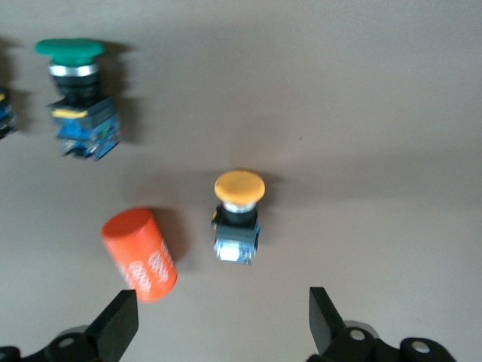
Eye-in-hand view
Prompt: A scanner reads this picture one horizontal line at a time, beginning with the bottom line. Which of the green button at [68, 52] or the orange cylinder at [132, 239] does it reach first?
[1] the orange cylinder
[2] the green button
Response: 1

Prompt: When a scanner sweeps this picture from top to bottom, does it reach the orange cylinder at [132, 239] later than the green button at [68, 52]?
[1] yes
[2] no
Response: 1

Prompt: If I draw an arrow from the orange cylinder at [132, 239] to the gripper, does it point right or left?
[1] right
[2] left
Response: 1

